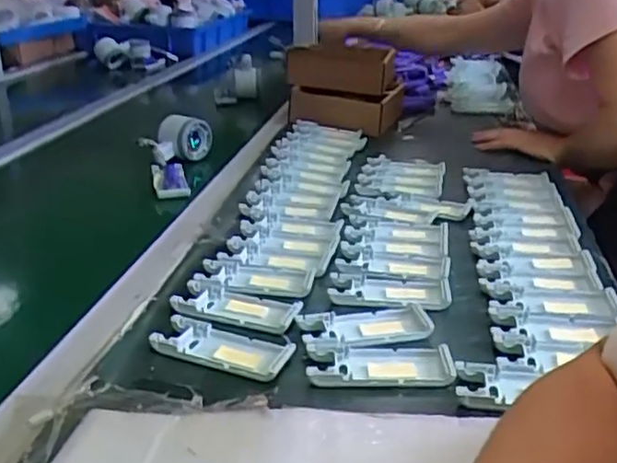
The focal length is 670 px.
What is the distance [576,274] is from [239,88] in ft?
2.768

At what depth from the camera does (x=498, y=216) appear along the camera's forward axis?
0.731m

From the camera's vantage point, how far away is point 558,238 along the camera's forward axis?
68.2 centimetres

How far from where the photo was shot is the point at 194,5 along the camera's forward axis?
6.132 feet

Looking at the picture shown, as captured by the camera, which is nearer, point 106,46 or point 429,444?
point 429,444

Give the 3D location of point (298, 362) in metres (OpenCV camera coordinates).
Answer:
(-0.007, 0.097, 0.495)

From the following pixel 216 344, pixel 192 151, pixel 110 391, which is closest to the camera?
pixel 110 391

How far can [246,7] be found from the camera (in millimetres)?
2180

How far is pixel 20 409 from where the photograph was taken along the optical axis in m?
0.438

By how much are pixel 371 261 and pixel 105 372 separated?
0.889 ft

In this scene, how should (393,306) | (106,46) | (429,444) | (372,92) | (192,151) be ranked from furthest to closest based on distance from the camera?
1. (106,46)
2. (372,92)
3. (192,151)
4. (393,306)
5. (429,444)

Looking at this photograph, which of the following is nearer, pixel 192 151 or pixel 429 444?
pixel 429 444

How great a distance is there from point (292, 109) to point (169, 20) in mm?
830

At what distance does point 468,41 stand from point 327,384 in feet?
3.369

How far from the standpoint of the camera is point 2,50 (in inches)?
58.69

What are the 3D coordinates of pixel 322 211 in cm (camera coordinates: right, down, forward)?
(1.6, -2.3, 75.4)

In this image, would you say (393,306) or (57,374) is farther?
(393,306)

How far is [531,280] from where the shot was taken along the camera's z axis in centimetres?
60.6

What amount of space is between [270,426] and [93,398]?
126 millimetres

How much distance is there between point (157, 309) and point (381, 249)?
23.1 centimetres

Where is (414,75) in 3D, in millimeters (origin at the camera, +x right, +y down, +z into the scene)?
(214, -316, 1337)

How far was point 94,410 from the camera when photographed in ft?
1.403

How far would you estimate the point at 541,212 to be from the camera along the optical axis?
74.5cm
